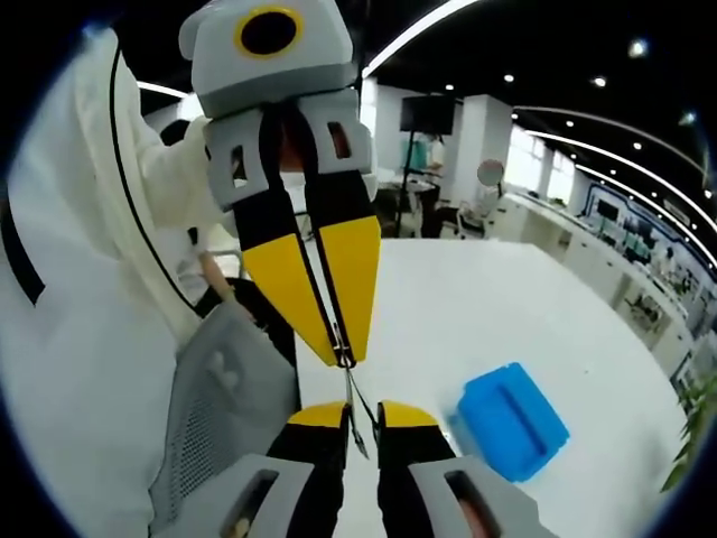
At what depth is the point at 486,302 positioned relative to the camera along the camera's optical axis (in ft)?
1.755

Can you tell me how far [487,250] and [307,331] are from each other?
0.916 metres

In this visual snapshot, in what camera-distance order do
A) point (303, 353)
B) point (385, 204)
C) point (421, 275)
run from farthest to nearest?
1. point (385, 204)
2. point (421, 275)
3. point (303, 353)

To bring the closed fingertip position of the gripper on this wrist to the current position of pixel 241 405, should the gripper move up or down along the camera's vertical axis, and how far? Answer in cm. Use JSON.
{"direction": "down", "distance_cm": 7.4}

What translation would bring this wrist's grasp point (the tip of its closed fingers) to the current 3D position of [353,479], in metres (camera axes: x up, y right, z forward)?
(-0.165, -0.013, 0.089)

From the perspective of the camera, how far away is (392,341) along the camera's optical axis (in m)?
0.413

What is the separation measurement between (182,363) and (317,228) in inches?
8.31

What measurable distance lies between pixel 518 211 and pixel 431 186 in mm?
1554

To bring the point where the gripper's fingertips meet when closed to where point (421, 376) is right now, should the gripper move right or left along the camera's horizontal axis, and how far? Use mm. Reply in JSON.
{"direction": "right", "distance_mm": 93}

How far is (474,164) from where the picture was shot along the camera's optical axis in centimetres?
334.3

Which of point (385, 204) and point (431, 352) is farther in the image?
point (385, 204)

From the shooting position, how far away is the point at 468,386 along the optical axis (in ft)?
0.920

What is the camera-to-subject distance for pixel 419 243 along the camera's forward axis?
0.798m

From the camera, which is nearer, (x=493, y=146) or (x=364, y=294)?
(x=364, y=294)

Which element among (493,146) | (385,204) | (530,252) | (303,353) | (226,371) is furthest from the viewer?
(493,146)

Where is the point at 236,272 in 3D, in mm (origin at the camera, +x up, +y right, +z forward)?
(65, -539, 933)

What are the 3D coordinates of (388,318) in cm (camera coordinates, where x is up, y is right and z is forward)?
(-6.1, 5.4, 46.5)

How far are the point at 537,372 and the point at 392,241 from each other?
593 millimetres

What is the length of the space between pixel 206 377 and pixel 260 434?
9.6cm

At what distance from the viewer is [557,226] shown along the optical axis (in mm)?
2656

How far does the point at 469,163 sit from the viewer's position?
11.246ft

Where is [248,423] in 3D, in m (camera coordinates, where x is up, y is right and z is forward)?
(-0.156, -0.131, 0.220)

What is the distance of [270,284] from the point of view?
0.073m

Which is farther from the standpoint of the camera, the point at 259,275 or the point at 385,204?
the point at 385,204

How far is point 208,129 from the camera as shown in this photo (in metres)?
0.082

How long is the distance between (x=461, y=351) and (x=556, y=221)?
9.814 feet

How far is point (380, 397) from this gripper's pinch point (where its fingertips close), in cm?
21.7
